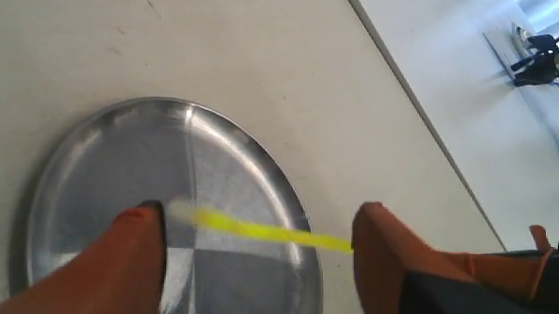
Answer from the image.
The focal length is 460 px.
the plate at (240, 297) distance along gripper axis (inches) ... 8.3
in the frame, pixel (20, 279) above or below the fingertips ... below
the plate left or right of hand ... left
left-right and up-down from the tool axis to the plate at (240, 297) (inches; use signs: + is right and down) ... -0.7, 8.4
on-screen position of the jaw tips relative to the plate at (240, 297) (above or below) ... above
